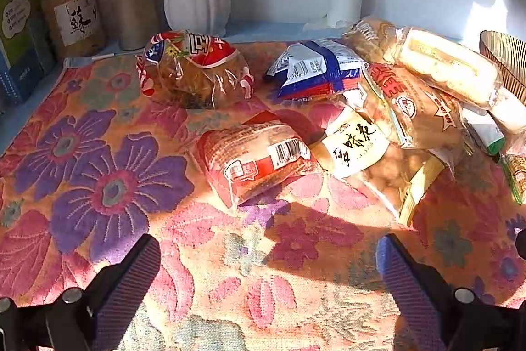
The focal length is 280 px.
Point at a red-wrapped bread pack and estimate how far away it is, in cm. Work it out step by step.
Location: (250, 157)
Opposite edges: (206, 177), (298, 136)
Size in pixels = √((298 − 206)² + (177 − 136)²) = 101 px
Physical size ≈ 6.3 cm
Distance = focal length × physical size ÷ size in pixels = 280 × 6.3 ÷ 101 = 17.5 cm
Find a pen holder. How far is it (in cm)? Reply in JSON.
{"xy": [72, 12], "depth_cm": 31.1}
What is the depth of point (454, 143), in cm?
17.2
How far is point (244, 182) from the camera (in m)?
0.164
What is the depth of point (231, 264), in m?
0.156
